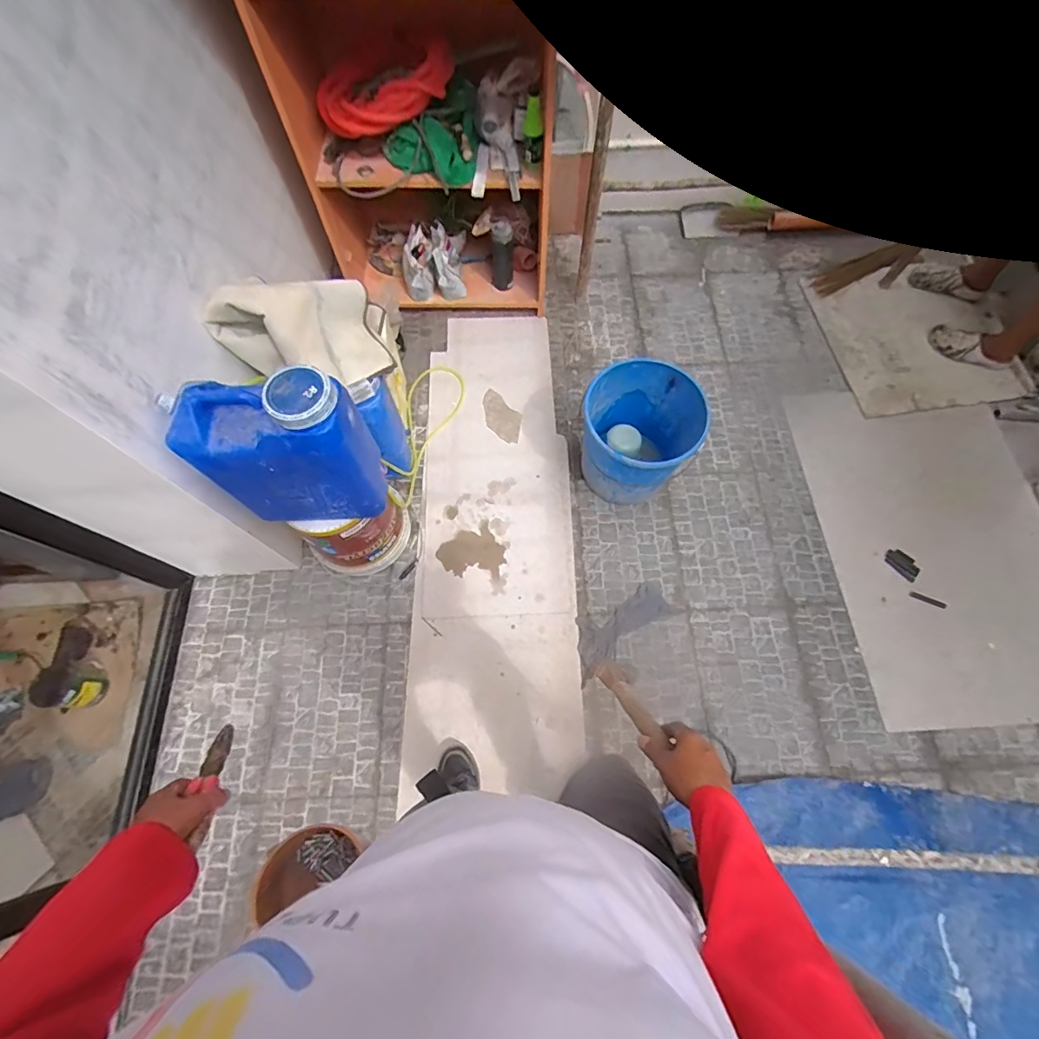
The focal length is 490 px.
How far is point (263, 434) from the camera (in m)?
0.946
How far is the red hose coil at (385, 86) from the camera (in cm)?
137.8
